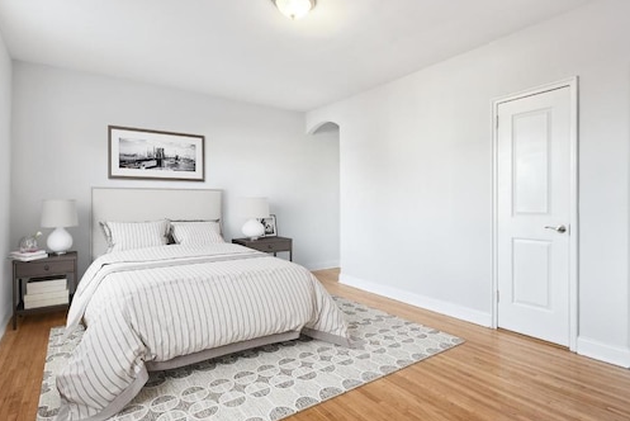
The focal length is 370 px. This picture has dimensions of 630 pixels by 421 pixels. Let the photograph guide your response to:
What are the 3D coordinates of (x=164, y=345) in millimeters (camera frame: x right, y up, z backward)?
(-895, -811, -2341)

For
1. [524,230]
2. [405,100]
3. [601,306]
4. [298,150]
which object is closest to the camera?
[601,306]

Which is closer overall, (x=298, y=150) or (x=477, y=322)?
(x=477, y=322)

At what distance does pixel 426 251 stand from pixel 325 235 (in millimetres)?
2551

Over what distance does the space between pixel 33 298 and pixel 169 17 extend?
9.40 ft

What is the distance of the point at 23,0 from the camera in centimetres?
289

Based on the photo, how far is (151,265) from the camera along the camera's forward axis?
10.2 ft

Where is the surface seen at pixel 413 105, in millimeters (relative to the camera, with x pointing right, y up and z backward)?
(1105, 1159, -4056)

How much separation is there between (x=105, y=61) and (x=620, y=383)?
16.9ft

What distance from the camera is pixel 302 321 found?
284 centimetres

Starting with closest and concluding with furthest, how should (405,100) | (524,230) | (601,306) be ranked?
(601,306) < (524,230) < (405,100)

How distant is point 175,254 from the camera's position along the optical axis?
3.47 m

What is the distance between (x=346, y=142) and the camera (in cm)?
510

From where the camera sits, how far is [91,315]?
2525 millimetres

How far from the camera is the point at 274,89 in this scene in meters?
4.83

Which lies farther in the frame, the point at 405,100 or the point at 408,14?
the point at 405,100

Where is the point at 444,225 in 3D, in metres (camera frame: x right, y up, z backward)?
(1.34, -0.15, -3.74)

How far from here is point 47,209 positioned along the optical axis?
391 centimetres

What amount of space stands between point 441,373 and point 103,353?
203cm

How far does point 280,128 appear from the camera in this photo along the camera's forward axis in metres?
5.78

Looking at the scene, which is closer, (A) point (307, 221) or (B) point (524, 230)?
(B) point (524, 230)

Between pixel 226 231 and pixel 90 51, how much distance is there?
2547 millimetres

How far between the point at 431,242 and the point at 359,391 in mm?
2069
